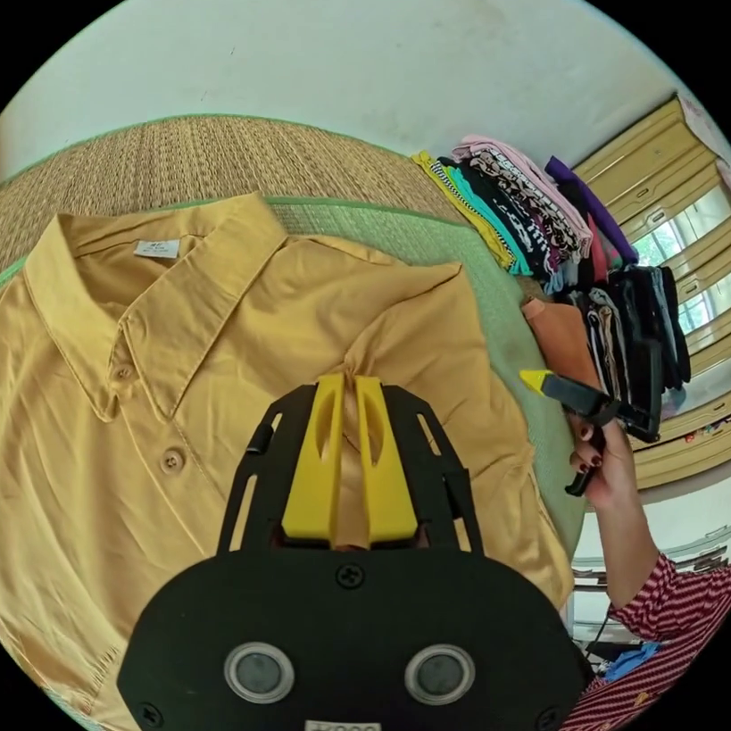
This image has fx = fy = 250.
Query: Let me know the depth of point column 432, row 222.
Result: 0.387 m
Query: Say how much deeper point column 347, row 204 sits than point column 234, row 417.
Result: 0.145 m
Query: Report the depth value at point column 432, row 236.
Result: 0.363 m
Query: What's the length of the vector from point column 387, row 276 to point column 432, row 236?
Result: 0.201 m
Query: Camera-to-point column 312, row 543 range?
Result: 0.056 m
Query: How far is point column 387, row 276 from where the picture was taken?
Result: 0.225 m
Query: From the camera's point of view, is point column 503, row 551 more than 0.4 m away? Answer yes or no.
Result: no
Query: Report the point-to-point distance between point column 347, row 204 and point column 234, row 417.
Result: 0.277 m
